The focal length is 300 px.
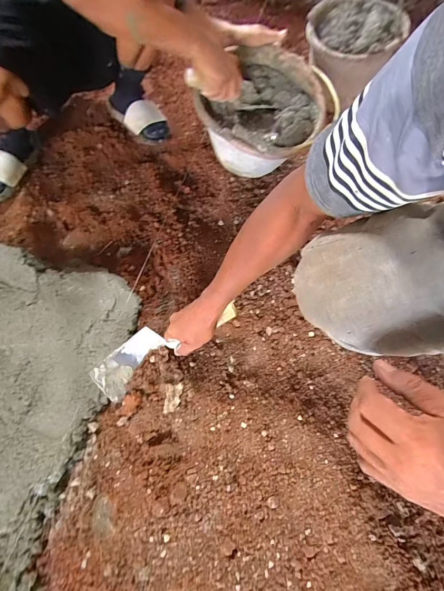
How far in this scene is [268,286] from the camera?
684 mm

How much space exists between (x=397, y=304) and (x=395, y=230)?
0.070 m

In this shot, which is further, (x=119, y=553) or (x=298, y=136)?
(x=298, y=136)

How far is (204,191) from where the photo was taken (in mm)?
822

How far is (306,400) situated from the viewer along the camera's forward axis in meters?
0.573

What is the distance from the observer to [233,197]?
79.9 cm

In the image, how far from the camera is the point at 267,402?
22.53 inches

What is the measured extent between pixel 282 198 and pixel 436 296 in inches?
8.41

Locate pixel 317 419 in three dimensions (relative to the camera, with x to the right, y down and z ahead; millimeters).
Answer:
(175, 228, 557)

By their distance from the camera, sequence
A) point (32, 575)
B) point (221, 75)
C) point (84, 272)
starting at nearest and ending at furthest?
point (32, 575) → point (221, 75) → point (84, 272)

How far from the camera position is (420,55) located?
0.624 feet

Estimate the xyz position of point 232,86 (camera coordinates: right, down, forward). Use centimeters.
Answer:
(2.2, -42.2, 61.0)

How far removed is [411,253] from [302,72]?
0.594 metres

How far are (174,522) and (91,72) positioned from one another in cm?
96.6

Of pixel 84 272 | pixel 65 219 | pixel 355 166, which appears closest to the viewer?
pixel 355 166

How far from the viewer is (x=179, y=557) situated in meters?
0.478

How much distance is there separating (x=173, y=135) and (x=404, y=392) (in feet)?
2.909

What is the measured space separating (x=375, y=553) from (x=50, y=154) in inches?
44.61

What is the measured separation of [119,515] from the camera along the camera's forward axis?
1.638ft

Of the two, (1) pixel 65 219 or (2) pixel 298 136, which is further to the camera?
(1) pixel 65 219

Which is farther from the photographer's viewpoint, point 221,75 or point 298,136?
point 298,136

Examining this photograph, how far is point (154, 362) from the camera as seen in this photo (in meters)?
0.575

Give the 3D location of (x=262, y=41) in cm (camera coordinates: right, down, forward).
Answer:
(8.8, -55.8, 66.5)
